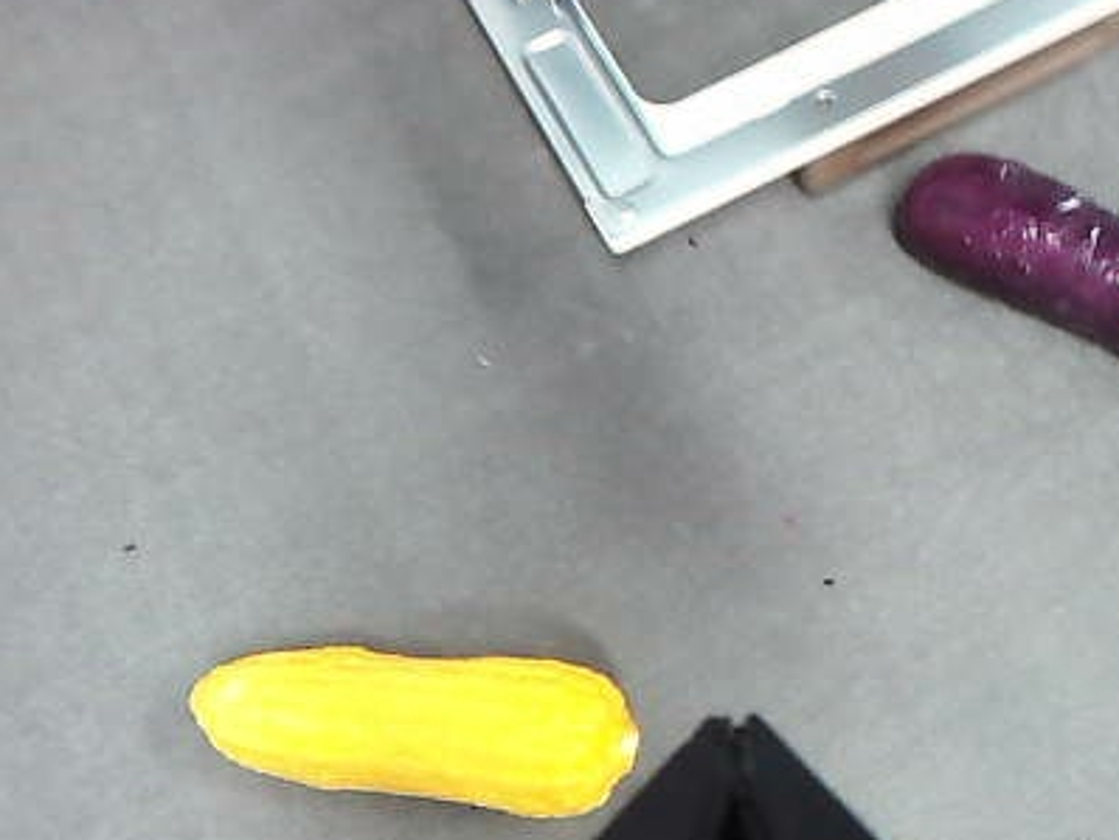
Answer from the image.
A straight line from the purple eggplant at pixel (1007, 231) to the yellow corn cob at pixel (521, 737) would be 8.8 inches long.
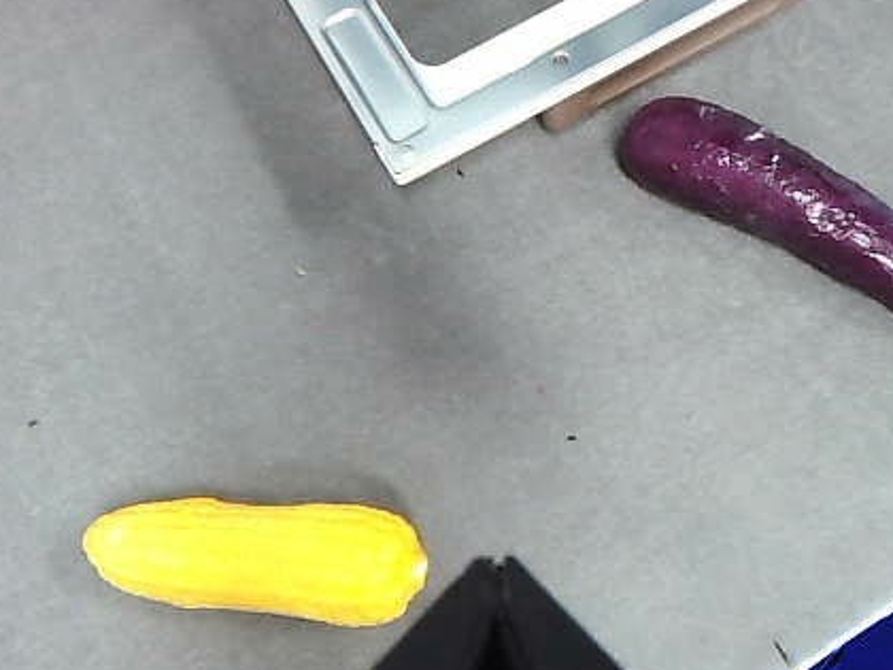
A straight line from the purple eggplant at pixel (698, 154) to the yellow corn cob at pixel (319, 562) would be 8.9 inches long.
